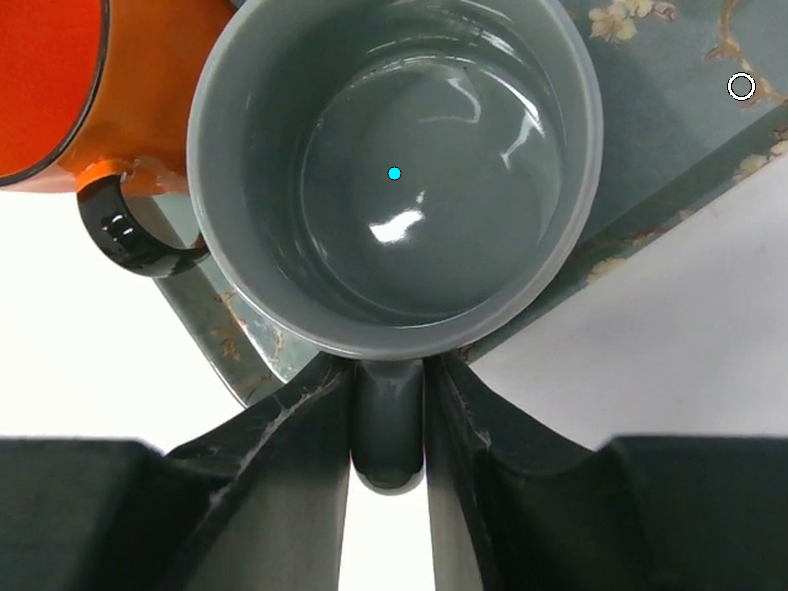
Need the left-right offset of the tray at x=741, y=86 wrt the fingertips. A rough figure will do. Right: 114 mm.
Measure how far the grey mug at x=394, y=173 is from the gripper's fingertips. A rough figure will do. 51 mm.
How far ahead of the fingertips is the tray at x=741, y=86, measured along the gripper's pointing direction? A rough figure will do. 79 mm.
